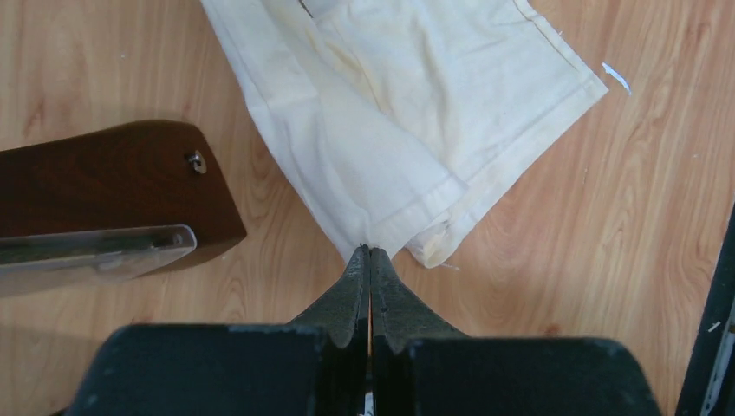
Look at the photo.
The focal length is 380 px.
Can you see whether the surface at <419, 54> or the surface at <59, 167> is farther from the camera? It would be the surface at <419, 54>.
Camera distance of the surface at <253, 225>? About 31.1 cm from the camera.
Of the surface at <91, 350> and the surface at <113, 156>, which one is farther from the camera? It's the surface at <91, 350>.
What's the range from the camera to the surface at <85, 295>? I'd estimate 32.3 cm.
